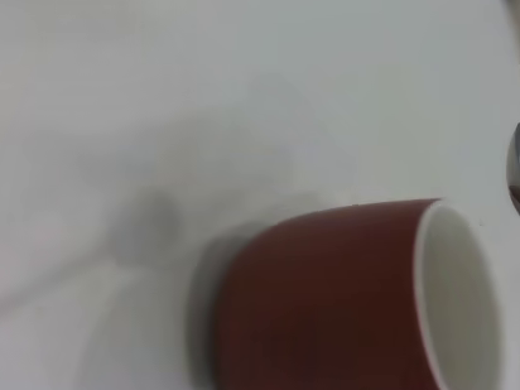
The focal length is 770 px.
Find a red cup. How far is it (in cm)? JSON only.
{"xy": [356, 313], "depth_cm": 25.2}
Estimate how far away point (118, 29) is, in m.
0.29
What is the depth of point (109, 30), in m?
0.28
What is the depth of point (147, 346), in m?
0.26
